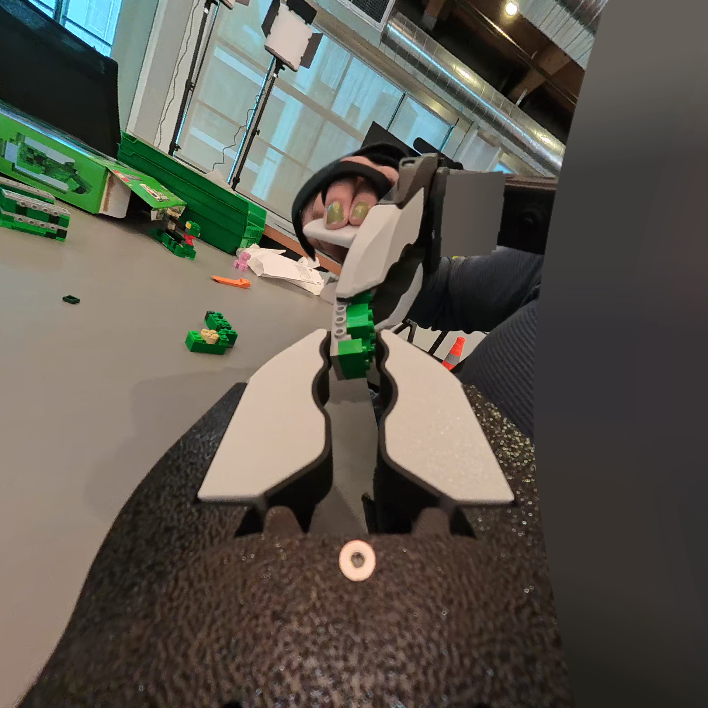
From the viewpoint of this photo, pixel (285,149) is 3.85 m away.
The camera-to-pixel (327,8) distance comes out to 2.84 m.
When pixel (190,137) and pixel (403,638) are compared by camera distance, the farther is pixel (190,137).
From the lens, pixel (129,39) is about 3.09 m away.
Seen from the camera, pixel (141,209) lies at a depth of 0.65 m.
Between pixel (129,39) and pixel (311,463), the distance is 5.04 m.
